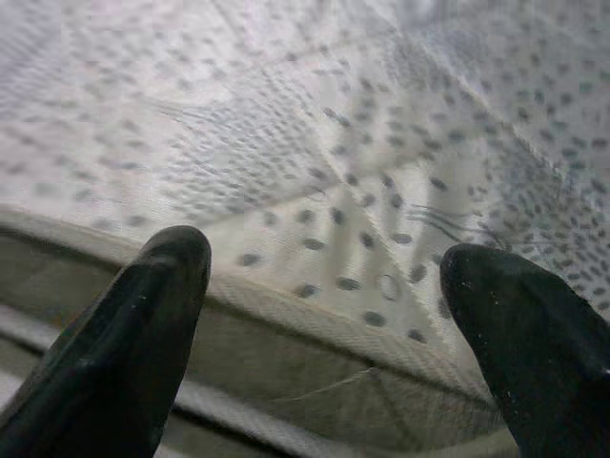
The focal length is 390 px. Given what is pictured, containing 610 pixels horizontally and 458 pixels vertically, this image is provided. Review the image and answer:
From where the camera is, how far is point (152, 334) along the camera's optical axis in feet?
0.217

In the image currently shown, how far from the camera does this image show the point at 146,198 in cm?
17.6

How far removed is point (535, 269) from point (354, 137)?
0.443ft

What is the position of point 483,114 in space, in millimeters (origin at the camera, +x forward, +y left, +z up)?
(210, -96, 63)

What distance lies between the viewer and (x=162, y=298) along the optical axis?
0.070 metres

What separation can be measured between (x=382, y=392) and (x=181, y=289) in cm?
10.0

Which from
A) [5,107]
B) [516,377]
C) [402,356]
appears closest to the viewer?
[516,377]

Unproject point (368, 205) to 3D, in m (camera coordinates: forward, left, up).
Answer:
(0.175, -0.027, 0.010)

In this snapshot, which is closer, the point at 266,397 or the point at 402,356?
the point at 402,356

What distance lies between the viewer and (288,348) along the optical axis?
15.2 centimetres

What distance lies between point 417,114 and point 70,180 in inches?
7.05

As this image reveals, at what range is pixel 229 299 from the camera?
0.154 metres

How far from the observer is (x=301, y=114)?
207mm

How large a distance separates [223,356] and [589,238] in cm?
16.8

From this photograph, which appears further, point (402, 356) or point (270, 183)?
point (270, 183)

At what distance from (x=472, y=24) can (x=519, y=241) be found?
17.2cm

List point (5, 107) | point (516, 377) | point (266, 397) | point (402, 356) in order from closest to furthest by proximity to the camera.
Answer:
point (516, 377) → point (402, 356) → point (266, 397) → point (5, 107)

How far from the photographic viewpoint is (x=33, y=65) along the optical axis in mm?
229

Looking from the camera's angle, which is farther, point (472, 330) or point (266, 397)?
point (266, 397)

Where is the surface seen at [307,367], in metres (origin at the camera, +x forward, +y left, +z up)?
(0.152, 0.000, -0.055)

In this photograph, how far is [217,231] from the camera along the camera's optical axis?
0.547ft

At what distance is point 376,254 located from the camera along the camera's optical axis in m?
0.162

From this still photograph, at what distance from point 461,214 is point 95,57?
0.230m
